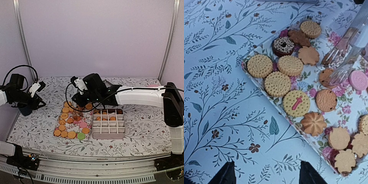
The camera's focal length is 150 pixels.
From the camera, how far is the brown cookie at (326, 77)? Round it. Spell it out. eleven inches
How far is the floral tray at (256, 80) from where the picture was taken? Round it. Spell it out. eleven inches
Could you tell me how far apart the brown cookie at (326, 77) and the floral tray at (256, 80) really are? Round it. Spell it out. five inches
